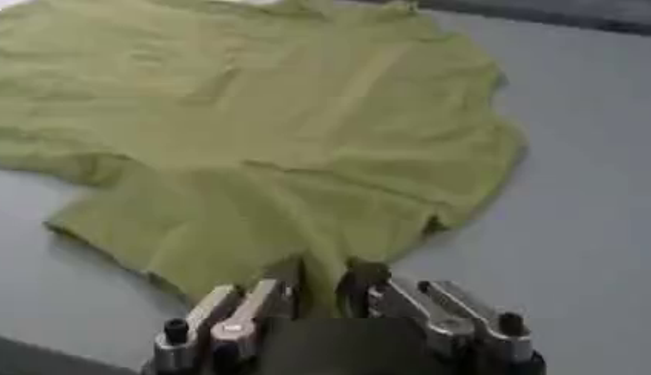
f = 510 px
Give me the difference in range between the surface at (564, 134) and the surface at (8, 206), the first being farther. A rough figure will do. Reply in plain English. -> The surface at (564, 134) is farther by 90 millimeters.
Which one is less deep in the scene, the surface at (464, 237) or the surface at (610, 166)? Reply in plain English. -> Should be the surface at (464, 237).
Given the surface at (287, 11) and the surface at (115, 294), return the one closer to the camera. Reply in plain English. -> The surface at (115, 294) sits closer.
Distance of the surface at (287, 11) relative to the surface at (42, 182)? A rough figure will do. Reply in plain English. -> Estimated: 346 millimeters.
How far is the surface at (464, 237) from the surface at (564, 134)? A rough figure will do. Reply in plain English. -> Somewhere around 142 millimeters.
